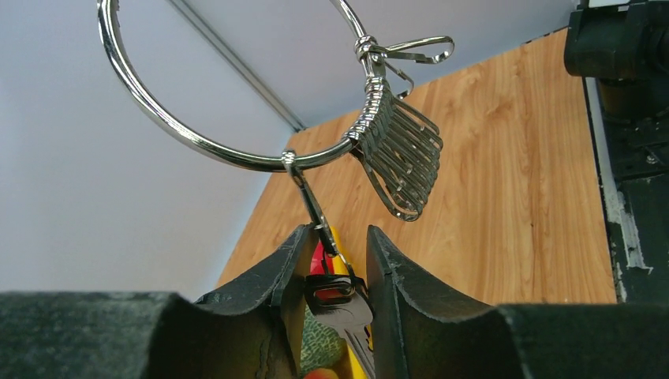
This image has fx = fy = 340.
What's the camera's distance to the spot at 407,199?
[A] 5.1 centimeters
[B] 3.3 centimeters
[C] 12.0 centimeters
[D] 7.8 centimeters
C
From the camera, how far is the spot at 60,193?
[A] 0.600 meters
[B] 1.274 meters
A
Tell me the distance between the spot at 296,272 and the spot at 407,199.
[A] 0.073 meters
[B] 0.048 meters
B
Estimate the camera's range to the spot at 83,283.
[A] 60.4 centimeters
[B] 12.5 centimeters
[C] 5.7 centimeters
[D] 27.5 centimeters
A
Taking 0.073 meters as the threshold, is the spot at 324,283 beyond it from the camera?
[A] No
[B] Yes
B
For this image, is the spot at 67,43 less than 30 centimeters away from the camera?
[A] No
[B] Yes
A
